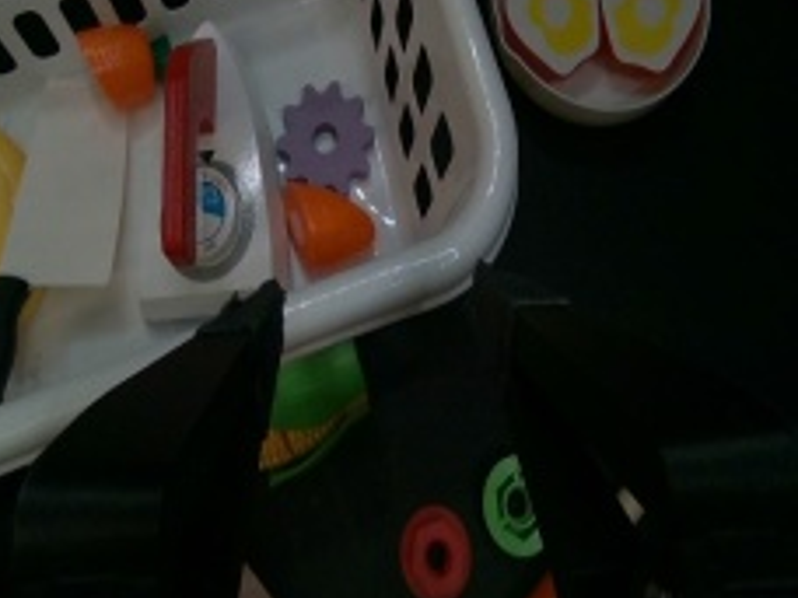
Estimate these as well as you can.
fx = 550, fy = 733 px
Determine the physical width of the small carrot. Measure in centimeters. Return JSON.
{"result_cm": 3.2}
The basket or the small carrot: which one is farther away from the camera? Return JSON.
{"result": "small carrot"}
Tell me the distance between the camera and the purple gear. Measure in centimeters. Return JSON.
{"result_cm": 30.7}
